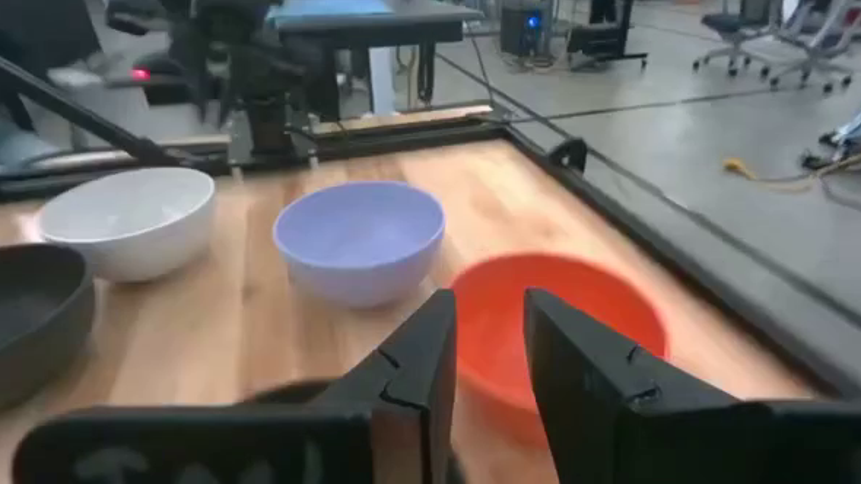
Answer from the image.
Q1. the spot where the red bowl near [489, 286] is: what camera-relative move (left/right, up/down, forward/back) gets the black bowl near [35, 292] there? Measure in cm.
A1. right 37.4 / up 0.8 / back 2.1

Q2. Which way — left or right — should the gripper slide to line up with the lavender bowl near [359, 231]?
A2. left

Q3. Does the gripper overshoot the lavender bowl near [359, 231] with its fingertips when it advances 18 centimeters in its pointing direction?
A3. No.

